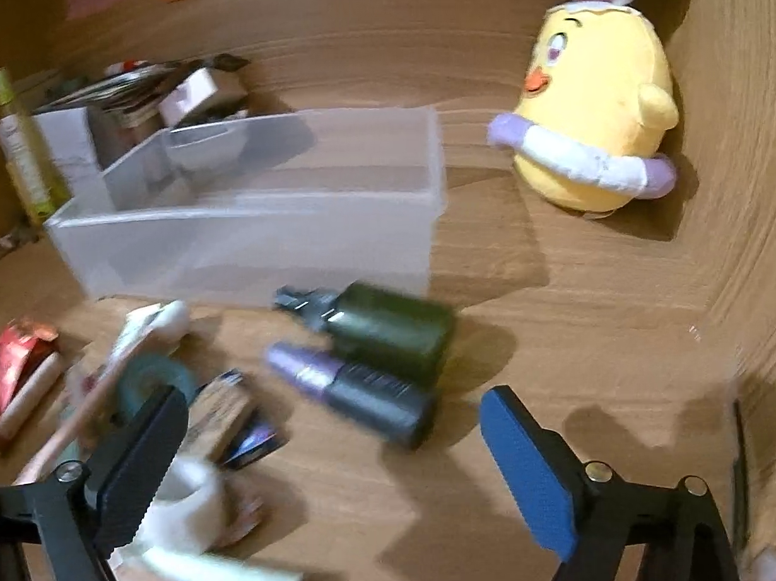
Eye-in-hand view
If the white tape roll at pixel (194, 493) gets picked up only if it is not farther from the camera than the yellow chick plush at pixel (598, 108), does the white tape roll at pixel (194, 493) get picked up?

yes

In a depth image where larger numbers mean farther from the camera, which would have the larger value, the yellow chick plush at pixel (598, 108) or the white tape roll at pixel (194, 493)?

the yellow chick plush

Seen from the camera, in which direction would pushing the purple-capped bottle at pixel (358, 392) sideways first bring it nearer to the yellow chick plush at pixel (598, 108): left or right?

right

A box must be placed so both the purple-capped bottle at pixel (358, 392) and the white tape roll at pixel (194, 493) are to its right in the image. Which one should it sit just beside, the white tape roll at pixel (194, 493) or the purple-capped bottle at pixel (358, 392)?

the white tape roll

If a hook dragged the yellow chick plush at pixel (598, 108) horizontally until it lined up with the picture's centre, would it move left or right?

left

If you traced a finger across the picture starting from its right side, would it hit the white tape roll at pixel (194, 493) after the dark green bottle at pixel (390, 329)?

yes

